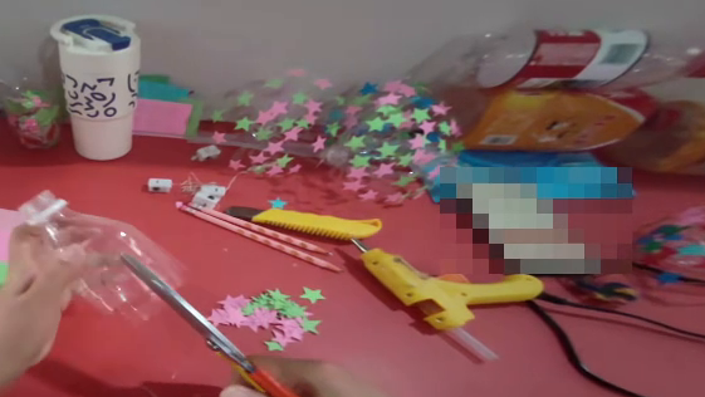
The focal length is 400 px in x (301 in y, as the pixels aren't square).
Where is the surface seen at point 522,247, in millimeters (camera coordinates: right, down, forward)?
(147, 69, 550)

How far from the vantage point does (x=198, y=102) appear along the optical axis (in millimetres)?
549

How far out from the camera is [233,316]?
342mm

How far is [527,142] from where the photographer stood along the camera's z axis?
64.7 cm

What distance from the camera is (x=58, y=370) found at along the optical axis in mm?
232

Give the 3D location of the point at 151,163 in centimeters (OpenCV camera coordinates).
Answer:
(-21.4, -7.4, 48.9)

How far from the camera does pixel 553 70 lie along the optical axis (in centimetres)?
58.5

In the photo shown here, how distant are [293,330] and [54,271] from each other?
0.228 metres

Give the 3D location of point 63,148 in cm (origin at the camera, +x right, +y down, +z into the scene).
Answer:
(-33.2, -11.2, 46.6)

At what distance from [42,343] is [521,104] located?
56.7 centimetres

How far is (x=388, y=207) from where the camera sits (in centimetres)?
54.4

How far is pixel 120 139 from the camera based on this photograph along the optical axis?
45.9 cm

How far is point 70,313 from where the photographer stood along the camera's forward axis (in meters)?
0.281

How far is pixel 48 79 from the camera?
45.1 cm
